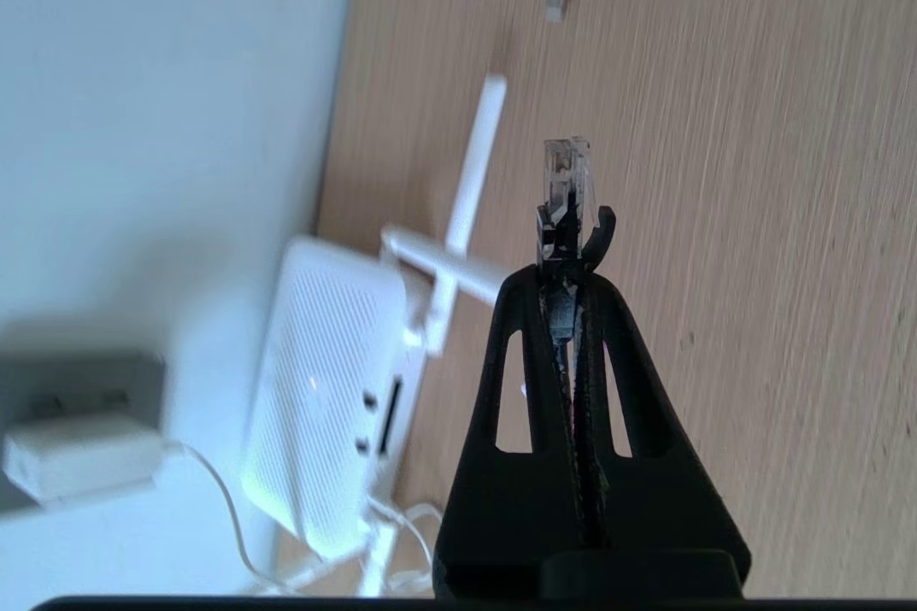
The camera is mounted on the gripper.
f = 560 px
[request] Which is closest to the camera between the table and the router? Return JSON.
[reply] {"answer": "table"}
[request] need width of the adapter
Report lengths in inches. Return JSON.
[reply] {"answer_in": 1.8}
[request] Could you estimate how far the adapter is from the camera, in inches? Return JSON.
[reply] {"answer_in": 11.6}
